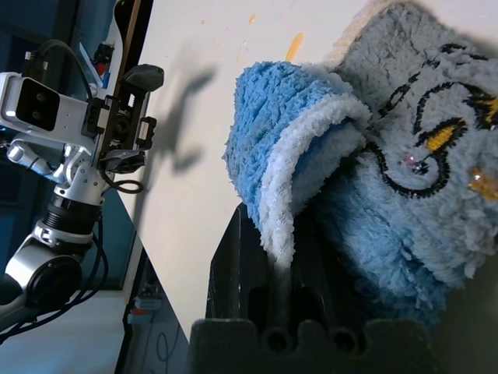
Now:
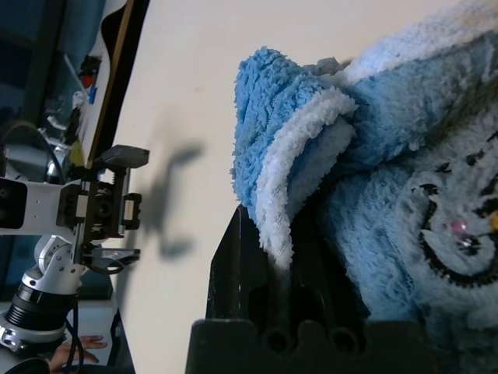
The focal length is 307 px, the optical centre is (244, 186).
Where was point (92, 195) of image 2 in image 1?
[113, 112]
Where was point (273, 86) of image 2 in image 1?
moved
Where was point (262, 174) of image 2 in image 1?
moved
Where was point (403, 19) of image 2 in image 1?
out of view
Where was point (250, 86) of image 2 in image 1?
moved
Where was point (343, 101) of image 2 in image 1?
moved
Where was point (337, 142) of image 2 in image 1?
moved
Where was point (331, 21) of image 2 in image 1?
out of view
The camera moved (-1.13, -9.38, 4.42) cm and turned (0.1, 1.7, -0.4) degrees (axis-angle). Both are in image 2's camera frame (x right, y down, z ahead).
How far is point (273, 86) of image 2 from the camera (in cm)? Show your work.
Same point in image 1: it moved, so can't triangulate
Depth ≈ 10.3 cm
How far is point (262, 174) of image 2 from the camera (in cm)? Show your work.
Same point in image 1: it moved, so can't triangulate
Depth ≈ 9.6 cm
